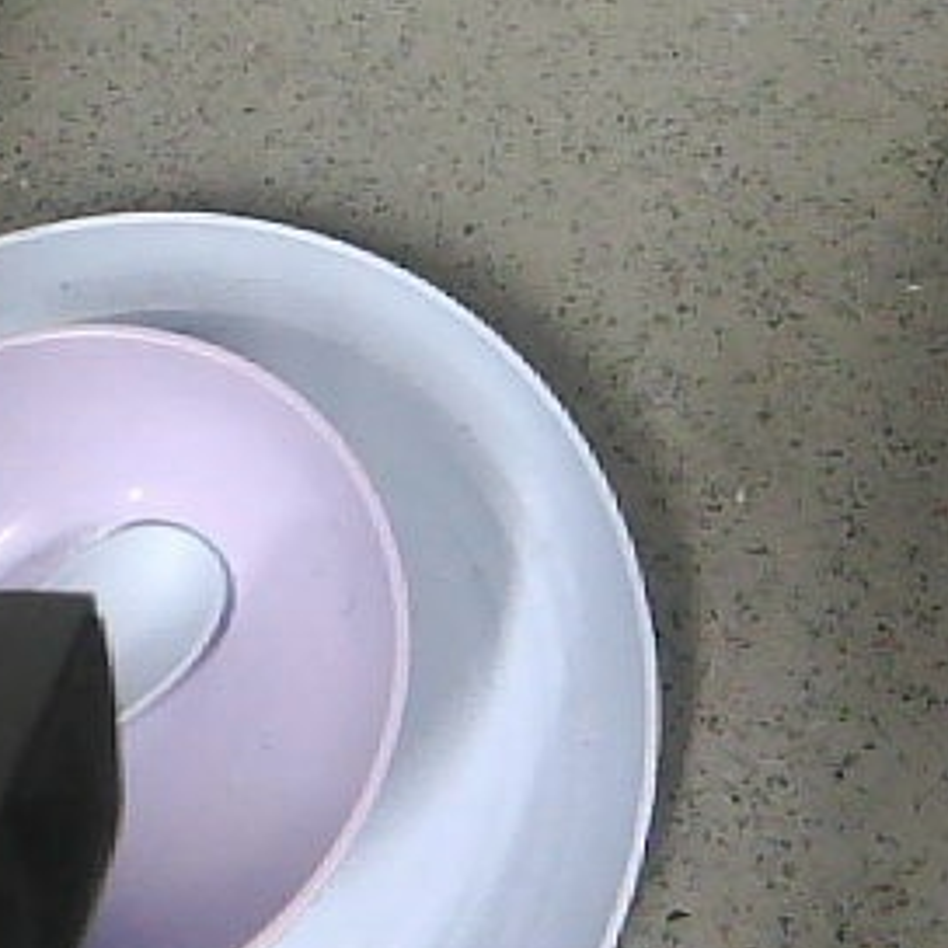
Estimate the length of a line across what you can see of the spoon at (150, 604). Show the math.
True span ≈ 3.6 cm
Edges: (110, 530), (187, 670)
Span in the image = √((187 - 110)² + (670 - 530)²) = 160 px
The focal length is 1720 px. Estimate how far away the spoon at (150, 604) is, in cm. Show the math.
Depth = focal length · true span / span in the image = 1720 · 3.6 / 160 = 38.7 cm
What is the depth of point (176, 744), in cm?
36.7
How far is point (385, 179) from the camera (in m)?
0.441
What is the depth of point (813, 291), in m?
0.427
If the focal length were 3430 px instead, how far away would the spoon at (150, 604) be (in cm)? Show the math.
Depth = focal length · true span / span in the image = 3430 · 3.6 / 160 = 77.2 cm
